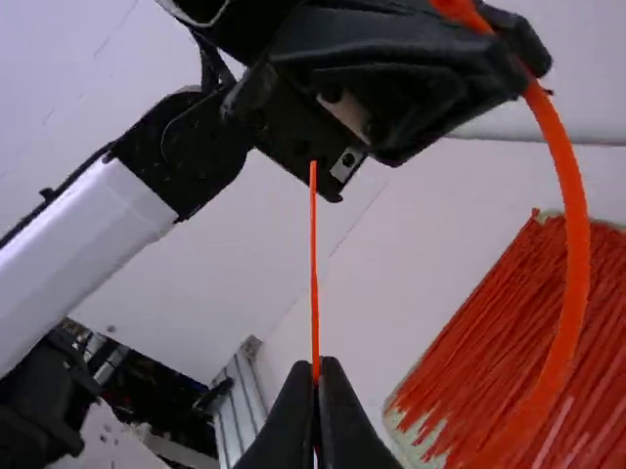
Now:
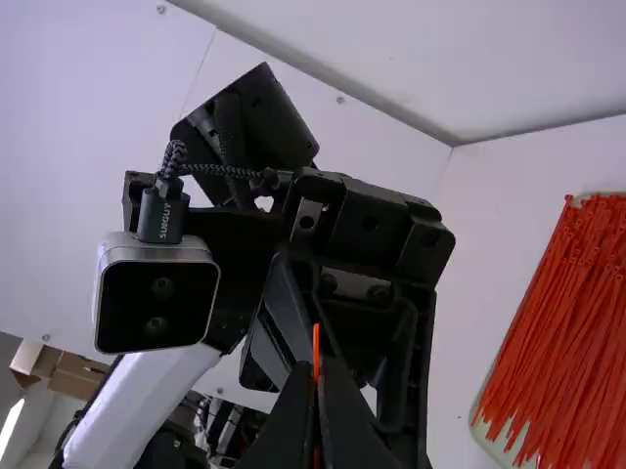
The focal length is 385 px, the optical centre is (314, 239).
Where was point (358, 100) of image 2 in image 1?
hidden
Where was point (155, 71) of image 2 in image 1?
out of view
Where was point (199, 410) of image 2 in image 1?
[74, 345]
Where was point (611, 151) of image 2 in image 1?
[585, 178]
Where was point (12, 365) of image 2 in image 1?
out of view
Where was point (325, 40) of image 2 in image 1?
out of view
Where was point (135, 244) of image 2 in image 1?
moved
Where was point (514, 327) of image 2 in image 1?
[450, 325]
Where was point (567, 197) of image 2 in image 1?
[534, 211]
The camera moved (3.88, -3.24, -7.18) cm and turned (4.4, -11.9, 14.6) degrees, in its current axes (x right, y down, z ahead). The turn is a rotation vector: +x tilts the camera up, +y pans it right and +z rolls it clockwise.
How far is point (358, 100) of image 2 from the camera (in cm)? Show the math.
In image 1: hidden, so can't triangulate
Depth by eye ≈ 88.8 cm
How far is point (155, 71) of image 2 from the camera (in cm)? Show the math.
In image 1: out of view, so can't triangulate
Depth by eye ≈ 80.1 cm
